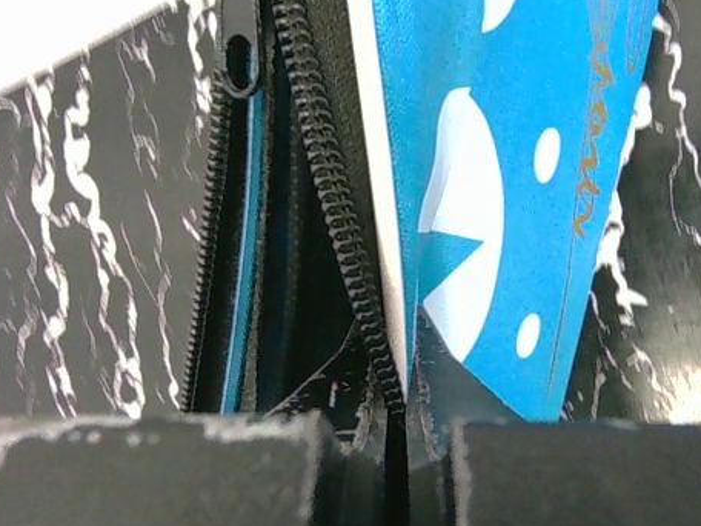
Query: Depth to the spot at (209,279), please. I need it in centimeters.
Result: About 10.9 centimeters from the camera.
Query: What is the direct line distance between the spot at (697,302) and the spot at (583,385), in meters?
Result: 0.066 meters
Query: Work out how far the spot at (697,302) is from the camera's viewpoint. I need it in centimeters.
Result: Depth: 26.6 centimeters.
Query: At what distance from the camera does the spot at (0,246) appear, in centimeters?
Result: The spot at (0,246) sits about 48.9 centimeters away.
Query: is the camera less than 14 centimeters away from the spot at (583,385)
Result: no
